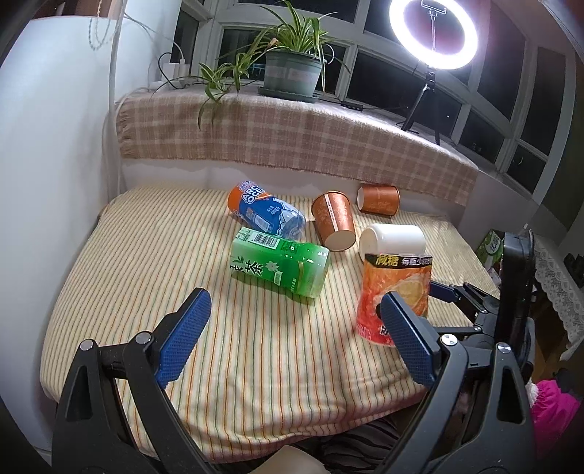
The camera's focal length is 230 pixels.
When you look at this photo, can you tell me which of the two, the spot at pixel x=452, y=87 or the spot at pixel x=237, y=154, is positioned farther away from the camera that took it?
[a] the spot at pixel x=237, y=154
[b] the spot at pixel x=452, y=87
Answer:
b
Is the spot at pixel x=150, y=273 nearer than 5 inches to the camera or not?
[a] Yes
[b] No
Answer:
b
Say the depth of the spot at pixel x=158, y=115.
[a] 13.5 inches
[b] 25.5 inches
Answer:
a
Find the distance between the spot at pixel x=110, y=262 and the camera.
[a] 35.2 inches
[b] 10.0 inches
[c] 18.7 inches
[d] 5.3 inches
Answer:
b
Which is closest to the camera between the spot at pixel x=196, y=389 and the spot at pixel x=113, y=221?
[a] the spot at pixel x=196, y=389
[b] the spot at pixel x=113, y=221
Answer:
a
Let me check the distance from the spot at pixel x=158, y=115 to the spot at pixel x=196, y=389.
[a] 58.1 inches
[b] 104.4 inches
[c] 18.0 inches
[d] 32.4 inches
Answer:
c
